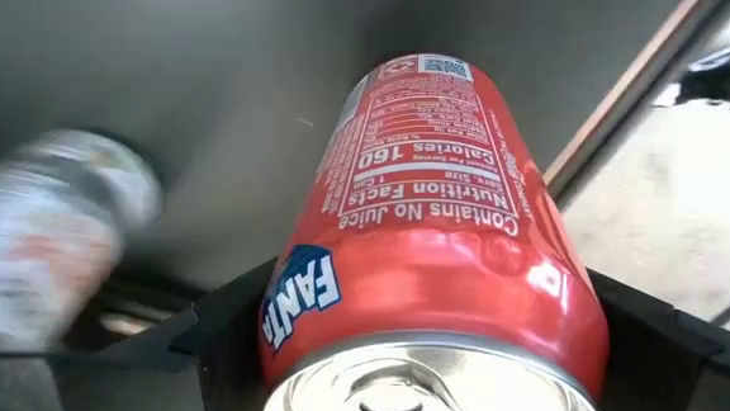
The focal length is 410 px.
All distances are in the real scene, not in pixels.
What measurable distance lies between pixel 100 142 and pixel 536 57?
0.694 ft

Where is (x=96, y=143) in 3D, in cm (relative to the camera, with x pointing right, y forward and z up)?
(-12.5, 19.3, 2.9)

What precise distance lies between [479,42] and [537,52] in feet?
0.096

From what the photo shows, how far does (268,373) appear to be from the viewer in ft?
0.228

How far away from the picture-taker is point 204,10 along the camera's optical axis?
18.3 centimetres

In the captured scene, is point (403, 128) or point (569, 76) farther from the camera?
point (569, 76)

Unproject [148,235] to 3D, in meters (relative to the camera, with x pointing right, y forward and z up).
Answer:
(-0.132, 0.254, -0.018)

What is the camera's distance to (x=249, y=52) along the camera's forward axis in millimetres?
193

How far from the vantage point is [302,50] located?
192 millimetres

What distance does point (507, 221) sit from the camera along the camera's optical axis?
6.8 cm

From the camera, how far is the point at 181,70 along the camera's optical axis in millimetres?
198

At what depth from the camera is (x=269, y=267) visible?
0.093 metres

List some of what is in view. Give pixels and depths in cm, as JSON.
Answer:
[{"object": "red can", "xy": [431, 223], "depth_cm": 6.5}]

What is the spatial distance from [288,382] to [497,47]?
0.179 meters

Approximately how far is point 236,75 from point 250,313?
0.509 feet

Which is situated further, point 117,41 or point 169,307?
point 169,307

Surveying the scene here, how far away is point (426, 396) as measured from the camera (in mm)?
68

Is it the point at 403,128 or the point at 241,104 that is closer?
the point at 403,128
